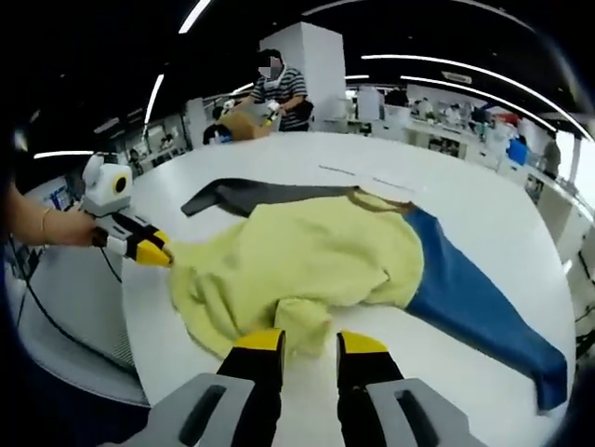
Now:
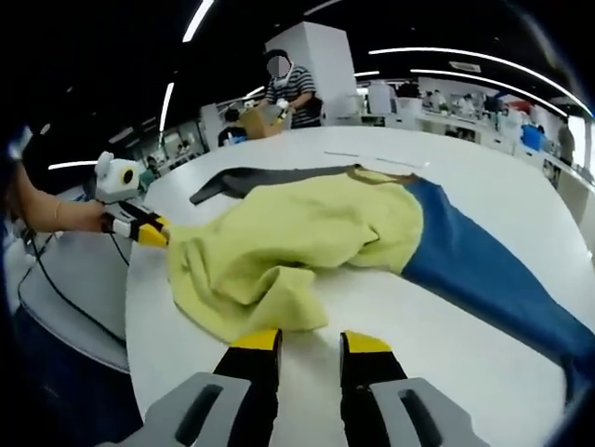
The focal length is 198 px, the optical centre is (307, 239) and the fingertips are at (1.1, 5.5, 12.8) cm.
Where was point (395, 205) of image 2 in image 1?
[397, 237]
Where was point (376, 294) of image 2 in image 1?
[386, 328]
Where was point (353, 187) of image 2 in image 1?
[356, 214]
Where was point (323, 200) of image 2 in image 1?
[327, 228]
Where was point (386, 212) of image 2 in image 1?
[389, 245]
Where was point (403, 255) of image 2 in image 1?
[407, 291]
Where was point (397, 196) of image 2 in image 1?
[398, 228]
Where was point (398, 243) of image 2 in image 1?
[402, 279]
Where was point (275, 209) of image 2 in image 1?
[282, 237]
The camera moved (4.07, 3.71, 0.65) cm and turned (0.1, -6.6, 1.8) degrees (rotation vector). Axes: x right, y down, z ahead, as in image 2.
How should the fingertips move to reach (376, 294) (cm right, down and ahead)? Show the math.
Match in image 1: (386, 328)
Lens distortion: too large to triangulate
Estimated depth ≈ 14.1 cm
Right of the camera ≈ 5.3 cm
Down from the camera ≈ 4.2 cm
From the fingertips = (right, down, depth) - fingertips = (5.3, 4.2, 14.1) - (1.1, 5.5, 12.8) = (4.2, -1.3, 1.3) cm
Is that point where the fingertips would close? maybe
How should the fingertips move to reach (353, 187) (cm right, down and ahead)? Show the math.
Match in image 1: (356, 214)
Lens distortion: small
Corrected for the turn = (356, 214) rotated by (-0.1, 6.6, -1.8) degrees = (380, 212)
Parallax in x = 380 - 353 = 27 px
Pixels from centre = 380 - 307 = 73 px
Depth = (focal length * move right - pixels from centre * move ahead) / parallax = (198 * 4.07 - 73 * 0.65) / 27 = (805.86 - 47.45) / 27 = 758.41 / 27 = 28.1 cm
Right of the camera ≈ 6.9 cm
Down from the camera ≈ -7.8 cm
From the fingertips = (right, down, depth) - fingertips = (6.9, -7.8, 28.1) - (1.1, 5.5, 12.8) = (5.8, -13.3, 15.3) cm
Is that point where the fingertips would close? no
